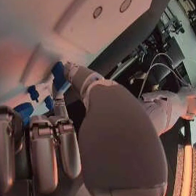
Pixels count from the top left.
Question: Which of these is closer to the viewer: point [117, 73] or point [54, 74]?
Answer: point [54, 74]

Question: How much distance separates the camera from point [67, 42]? I need it in inches. Digits only.
Answer: 4.2

Question: distance point [54, 74] and point [9, 57]
I need it in inches. Digits only.
Answer: 2.5

Question: What's the distance to point [57, 45] from the camera position? I need it in inches. Digits only.
Answer: 3.9

Question: How far does point [67, 42] sit from point [57, 45]? I need it in inches. Digits only.
Answer: 0.5

Question: Along the viewing direction, how far away is point [98, 47]? I need it in inches. Digits only.
Answer: 7.1

Question: Please report the distance between the lens and point [9, 57]. I need it in inches. Digits only.
Answer: 2.3

